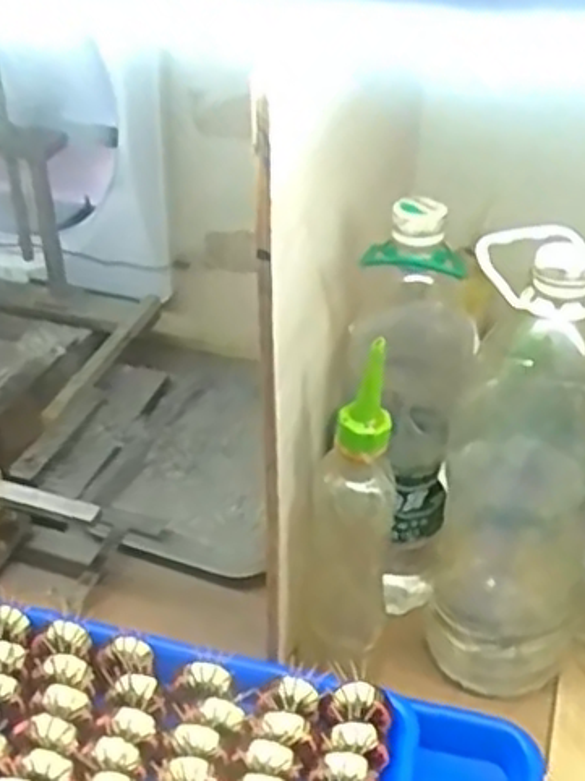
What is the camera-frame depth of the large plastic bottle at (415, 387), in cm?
62.7
